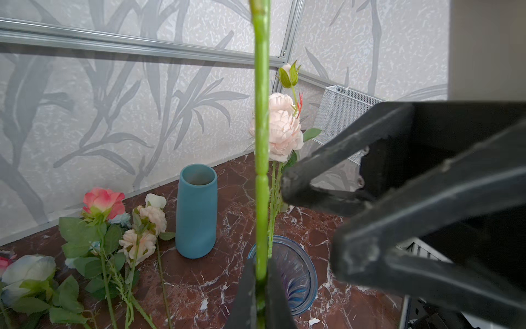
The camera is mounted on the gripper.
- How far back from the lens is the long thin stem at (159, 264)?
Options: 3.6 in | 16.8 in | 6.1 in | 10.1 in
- 16.8 in
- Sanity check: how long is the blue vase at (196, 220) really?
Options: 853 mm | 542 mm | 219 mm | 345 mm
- 219 mm
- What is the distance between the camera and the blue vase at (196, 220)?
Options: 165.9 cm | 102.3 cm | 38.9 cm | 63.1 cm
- 38.9 cm
